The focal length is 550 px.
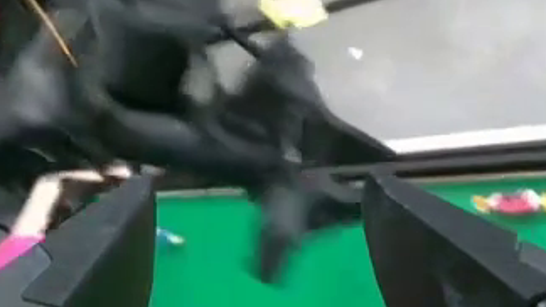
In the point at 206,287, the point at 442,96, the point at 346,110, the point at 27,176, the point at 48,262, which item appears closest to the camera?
the point at 48,262

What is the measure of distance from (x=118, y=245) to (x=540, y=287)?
5.3 cm

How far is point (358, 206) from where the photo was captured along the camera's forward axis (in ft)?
1.248

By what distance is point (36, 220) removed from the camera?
844mm

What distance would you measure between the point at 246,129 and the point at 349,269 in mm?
205

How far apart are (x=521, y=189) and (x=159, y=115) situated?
11.76 inches

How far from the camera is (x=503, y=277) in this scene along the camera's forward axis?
6.9 centimetres

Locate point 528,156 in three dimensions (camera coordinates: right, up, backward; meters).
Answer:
(0.204, -0.001, -0.464)

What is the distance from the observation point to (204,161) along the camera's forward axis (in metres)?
0.370

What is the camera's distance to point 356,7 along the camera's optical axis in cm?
215.2

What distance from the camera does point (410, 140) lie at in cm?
53.9

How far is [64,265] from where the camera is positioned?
0.217 ft

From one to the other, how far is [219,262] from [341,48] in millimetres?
1581

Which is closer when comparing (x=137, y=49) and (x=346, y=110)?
(x=137, y=49)

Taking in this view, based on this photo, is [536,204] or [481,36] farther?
[481,36]

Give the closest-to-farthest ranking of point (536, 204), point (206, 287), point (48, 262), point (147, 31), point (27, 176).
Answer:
point (48, 262) → point (147, 31) → point (27, 176) → point (536, 204) → point (206, 287)

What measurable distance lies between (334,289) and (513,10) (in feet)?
4.877

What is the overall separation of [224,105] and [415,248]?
29.2 centimetres

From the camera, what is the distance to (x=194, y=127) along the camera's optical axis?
14.38 inches

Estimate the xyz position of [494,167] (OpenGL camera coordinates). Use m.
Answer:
(0.183, -0.010, -0.480)

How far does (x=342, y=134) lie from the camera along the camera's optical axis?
16.44 inches

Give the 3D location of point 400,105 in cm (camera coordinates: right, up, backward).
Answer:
(39.2, 15.4, -175.0)

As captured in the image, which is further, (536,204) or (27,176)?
(536,204)
